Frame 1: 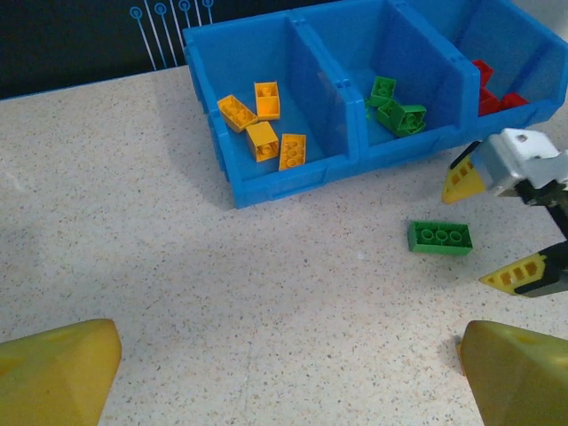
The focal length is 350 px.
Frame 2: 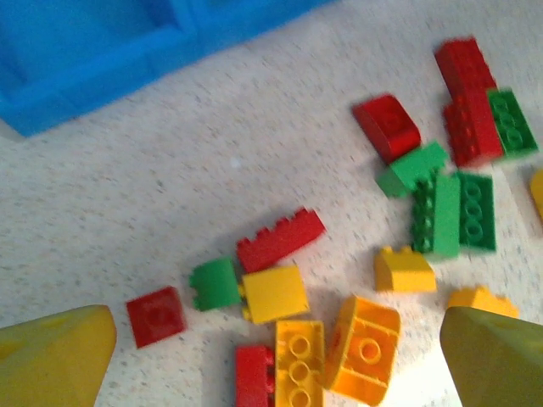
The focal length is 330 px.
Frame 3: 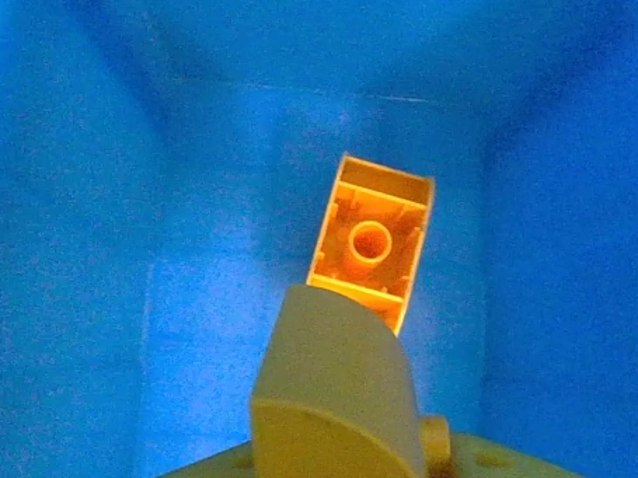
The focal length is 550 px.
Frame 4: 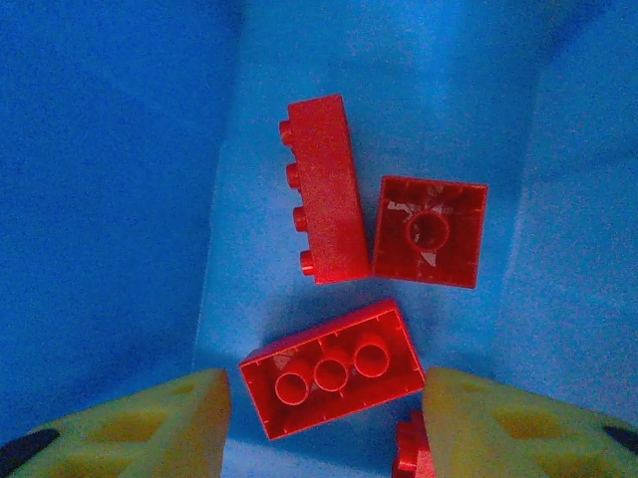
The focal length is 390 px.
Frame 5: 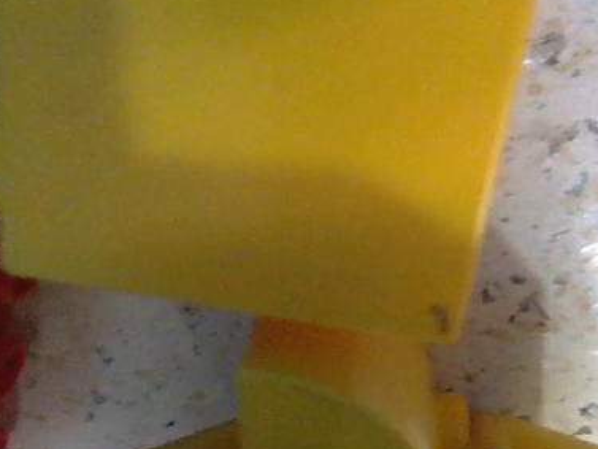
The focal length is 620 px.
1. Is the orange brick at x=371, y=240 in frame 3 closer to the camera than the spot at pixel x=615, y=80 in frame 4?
no
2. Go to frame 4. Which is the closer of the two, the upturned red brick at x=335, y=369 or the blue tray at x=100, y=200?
the blue tray
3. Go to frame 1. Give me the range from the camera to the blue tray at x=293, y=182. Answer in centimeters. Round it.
40 centimeters
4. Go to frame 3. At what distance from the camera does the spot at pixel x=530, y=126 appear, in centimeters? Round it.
18 centimeters
